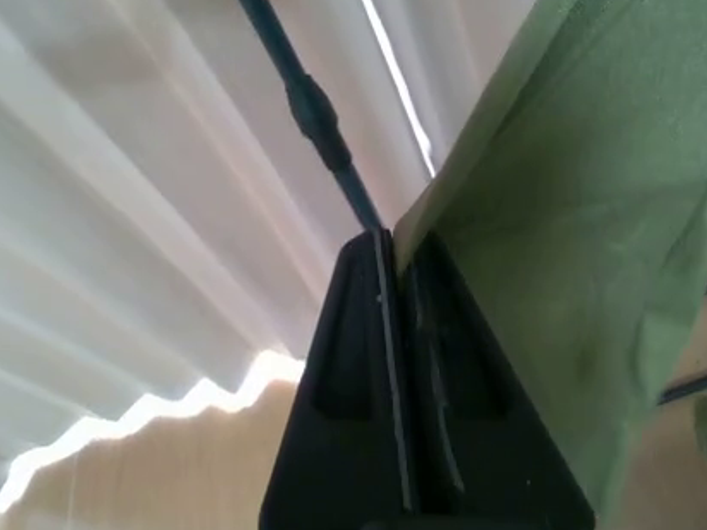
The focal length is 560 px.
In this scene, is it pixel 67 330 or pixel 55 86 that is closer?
pixel 55 86

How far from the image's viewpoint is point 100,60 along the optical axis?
661 mm

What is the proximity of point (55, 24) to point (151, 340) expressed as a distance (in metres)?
0.619

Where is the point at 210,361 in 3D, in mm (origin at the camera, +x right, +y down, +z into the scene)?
(-302, 202, 1162)

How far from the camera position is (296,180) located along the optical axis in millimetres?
860

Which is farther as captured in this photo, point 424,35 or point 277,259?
point 277,259

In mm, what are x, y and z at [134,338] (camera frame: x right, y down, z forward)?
(-420, 141, 1057)

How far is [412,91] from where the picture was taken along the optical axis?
79.1 centimetres

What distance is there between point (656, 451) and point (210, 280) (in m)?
0.822

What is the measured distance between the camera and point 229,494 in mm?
1148

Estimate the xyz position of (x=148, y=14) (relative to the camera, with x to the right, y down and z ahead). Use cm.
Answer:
(-23.6, -28.9, 63.5)

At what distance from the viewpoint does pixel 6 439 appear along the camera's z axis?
1234 mm

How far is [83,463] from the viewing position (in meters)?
1.321

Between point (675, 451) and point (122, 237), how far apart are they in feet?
3.181

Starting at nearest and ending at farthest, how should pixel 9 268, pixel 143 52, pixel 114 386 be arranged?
pixel 143 52 → pixel 9 268 → pixel 114 386

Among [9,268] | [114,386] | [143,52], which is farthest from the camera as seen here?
[114,386]

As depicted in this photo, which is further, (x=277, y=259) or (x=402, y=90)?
(x=277, y=259)

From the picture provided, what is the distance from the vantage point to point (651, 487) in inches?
35.63

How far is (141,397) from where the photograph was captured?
1215mm

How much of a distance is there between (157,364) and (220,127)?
585 mm

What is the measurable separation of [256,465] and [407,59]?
2.836 feet

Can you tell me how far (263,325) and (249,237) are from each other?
25.1 centimetres

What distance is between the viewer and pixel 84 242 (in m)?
0.859
